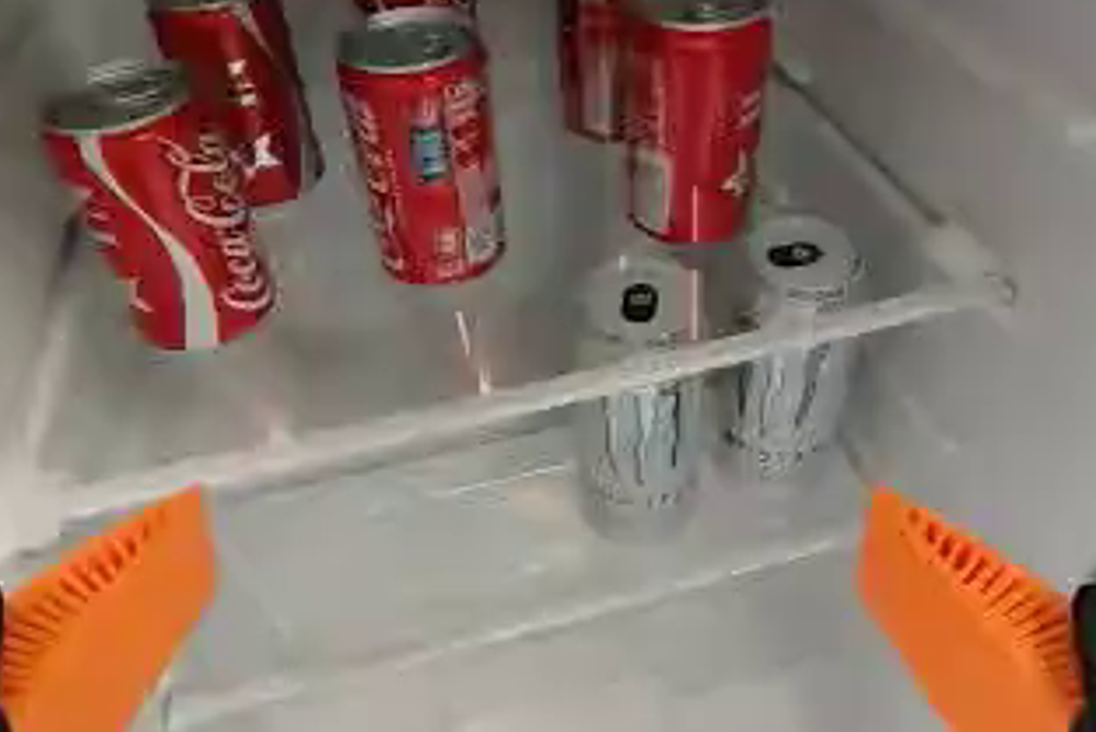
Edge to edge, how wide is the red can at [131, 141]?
2.2 inches

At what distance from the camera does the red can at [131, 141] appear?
10.9 inches

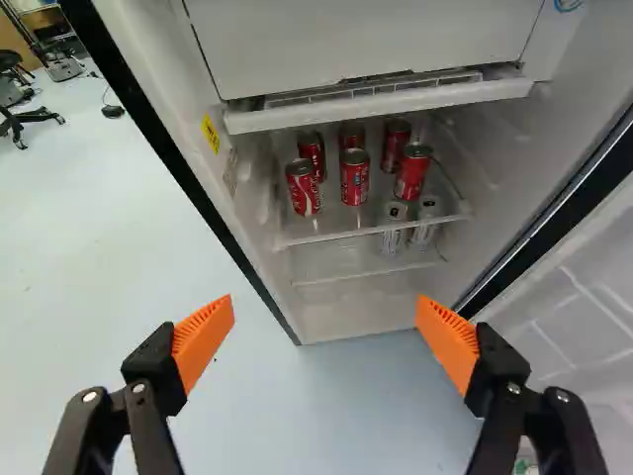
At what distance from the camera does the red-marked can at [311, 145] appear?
18.8 inches

